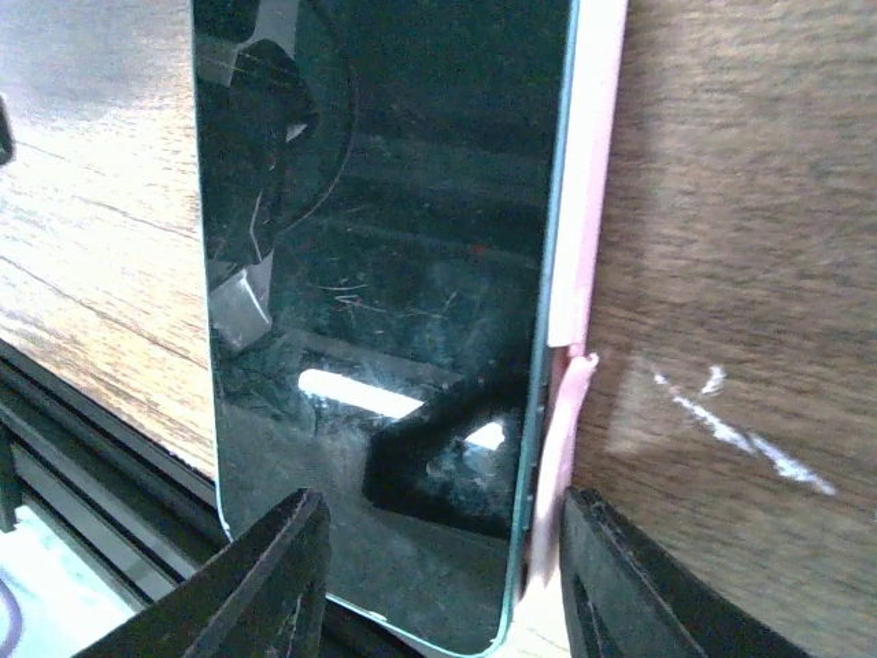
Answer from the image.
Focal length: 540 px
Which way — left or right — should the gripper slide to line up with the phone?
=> left
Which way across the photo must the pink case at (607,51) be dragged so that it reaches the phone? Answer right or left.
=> left
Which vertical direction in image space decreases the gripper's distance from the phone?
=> up
